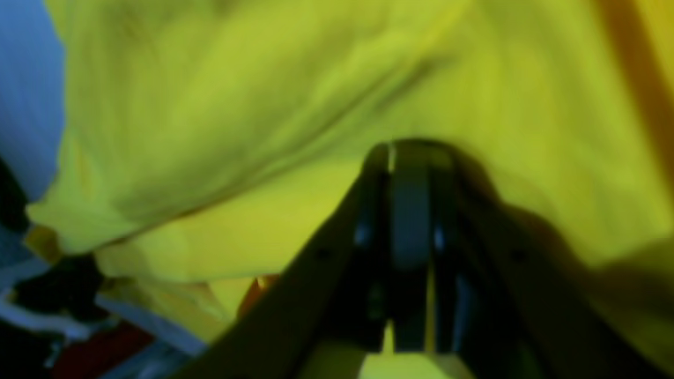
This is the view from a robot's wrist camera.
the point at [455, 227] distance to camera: 9 centimeters
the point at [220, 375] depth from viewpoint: 6 centimeters
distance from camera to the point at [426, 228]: 9 centimeters
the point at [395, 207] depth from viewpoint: 9 centimeters
